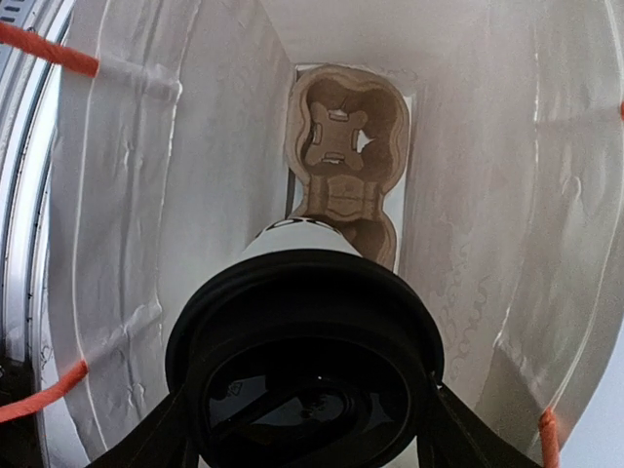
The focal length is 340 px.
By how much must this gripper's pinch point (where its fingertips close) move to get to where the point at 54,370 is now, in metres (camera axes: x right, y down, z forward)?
(-0.243, 0.083, 0.150)

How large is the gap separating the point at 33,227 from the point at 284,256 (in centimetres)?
26.4

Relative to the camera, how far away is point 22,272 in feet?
0.730

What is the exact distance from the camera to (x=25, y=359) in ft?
0.756

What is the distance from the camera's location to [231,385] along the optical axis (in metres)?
0.081

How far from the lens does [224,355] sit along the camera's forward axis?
0.075 metres

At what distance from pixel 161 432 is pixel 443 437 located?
70mm

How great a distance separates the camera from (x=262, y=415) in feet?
0.263

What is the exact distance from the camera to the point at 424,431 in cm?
7.9

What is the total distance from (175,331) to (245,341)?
0.026 metres

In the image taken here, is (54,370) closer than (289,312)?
No

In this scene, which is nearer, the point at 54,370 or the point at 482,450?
the point at 482,450

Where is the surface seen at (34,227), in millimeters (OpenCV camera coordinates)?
(-230, -4, 223)

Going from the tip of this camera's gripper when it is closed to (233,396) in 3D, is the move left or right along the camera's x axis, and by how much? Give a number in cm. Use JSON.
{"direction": "left", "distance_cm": 2.0}

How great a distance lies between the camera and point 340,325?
0.239ft

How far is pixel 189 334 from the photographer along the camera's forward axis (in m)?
0.087

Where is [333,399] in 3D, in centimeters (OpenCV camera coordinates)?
(0.8, 4.4, 8.1)

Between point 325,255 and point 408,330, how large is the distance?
0.030 meters

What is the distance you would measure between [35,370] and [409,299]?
1.139 feet

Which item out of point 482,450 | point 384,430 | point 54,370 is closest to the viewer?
point 482,450

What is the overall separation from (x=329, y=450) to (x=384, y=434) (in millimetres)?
19

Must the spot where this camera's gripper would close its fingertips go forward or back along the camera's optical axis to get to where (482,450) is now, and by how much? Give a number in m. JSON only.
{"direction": "back", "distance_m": 0.039}

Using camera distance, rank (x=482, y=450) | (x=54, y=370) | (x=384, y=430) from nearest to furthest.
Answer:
(x=482, y=450), (x=384, y=430), (x=54, y=370)

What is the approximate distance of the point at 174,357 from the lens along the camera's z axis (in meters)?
0.087

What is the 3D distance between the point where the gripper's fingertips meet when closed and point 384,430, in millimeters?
27

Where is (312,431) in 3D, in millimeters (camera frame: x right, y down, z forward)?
(2, 57, 85)
